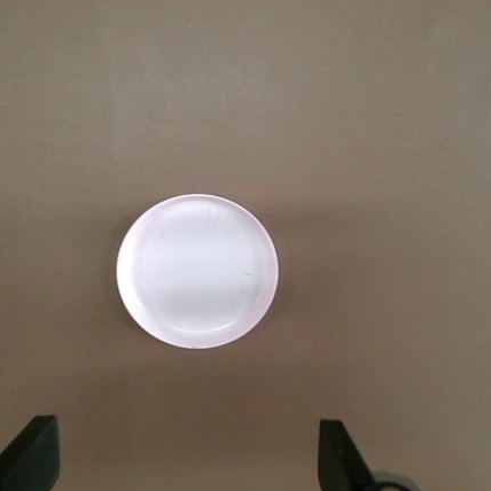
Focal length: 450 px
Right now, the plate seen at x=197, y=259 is 36.9 cm from the gripper tips.
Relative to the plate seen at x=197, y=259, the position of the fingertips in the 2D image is lower.
